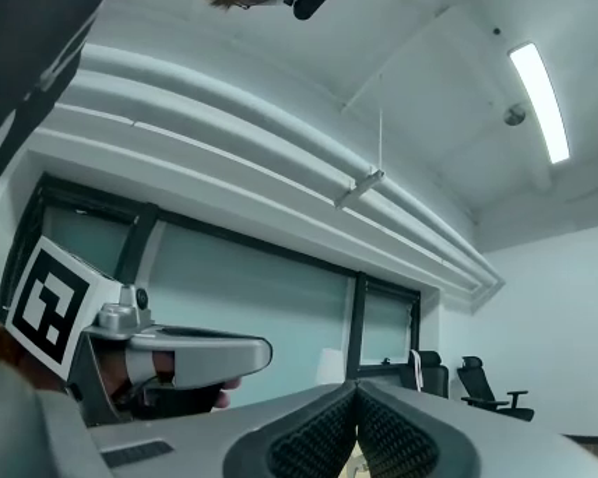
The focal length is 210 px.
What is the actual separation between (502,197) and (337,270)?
9.083 feet

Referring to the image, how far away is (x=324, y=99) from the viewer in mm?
1783

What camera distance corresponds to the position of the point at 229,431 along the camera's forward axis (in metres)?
0.059

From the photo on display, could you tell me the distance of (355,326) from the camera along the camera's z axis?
1631 mm

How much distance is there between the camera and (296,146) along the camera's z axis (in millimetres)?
986

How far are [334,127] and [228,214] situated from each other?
113.3 centimetres

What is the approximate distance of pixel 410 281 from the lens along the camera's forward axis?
1.831 m

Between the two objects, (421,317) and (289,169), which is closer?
(289,169)

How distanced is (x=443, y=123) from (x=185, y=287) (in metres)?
2.670

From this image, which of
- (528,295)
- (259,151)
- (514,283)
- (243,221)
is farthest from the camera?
(514,283)

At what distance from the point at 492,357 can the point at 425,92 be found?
3095 mm

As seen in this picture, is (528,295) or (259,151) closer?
(259,151)

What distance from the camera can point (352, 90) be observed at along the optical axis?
1.744 metres

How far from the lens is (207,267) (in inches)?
55.90

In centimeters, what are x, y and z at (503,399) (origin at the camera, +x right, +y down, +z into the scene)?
(228.4, 181.2, 122.7)

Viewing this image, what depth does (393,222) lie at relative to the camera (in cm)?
137.2

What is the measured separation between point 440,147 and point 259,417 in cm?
273.8

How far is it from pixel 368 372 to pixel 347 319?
0.531 meters

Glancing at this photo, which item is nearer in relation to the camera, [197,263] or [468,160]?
[197,263]

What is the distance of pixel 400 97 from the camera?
171.1 centimetres

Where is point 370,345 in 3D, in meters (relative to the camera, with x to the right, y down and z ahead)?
(0.640, 0.993, 1.707)

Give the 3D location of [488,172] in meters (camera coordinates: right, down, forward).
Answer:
(2.295, -0.974, 1.983)

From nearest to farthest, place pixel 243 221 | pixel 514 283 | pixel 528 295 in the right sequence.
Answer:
pixel 243 221
pixel 528 295
pixel 514 283
